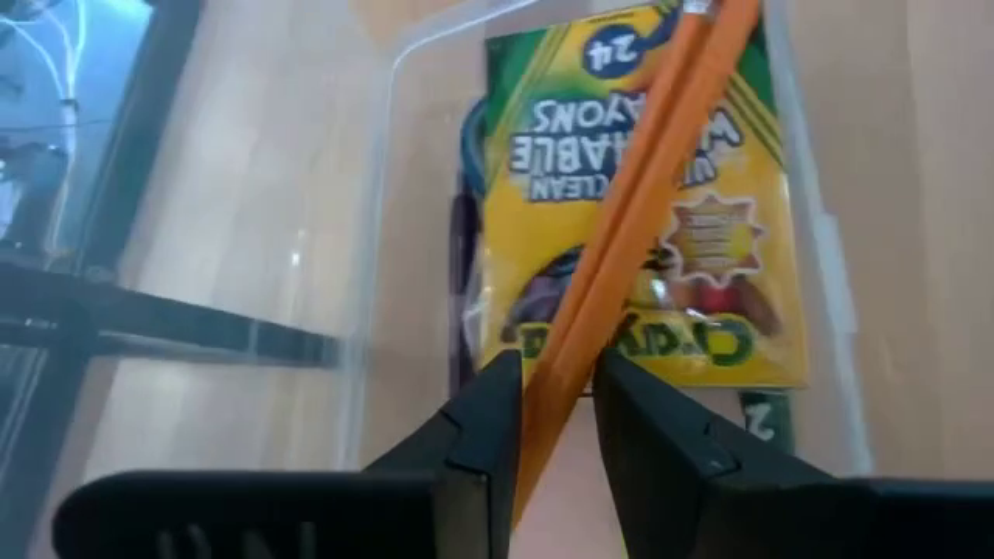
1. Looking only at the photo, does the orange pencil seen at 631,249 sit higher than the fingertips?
Yes.
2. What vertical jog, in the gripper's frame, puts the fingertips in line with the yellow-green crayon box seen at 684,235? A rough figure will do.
Shift 0.03 metres up.
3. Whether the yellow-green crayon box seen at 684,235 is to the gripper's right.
Yes
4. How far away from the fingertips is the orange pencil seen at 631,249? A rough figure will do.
I'd put it at 0.03 metres.
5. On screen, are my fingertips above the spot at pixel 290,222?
No.
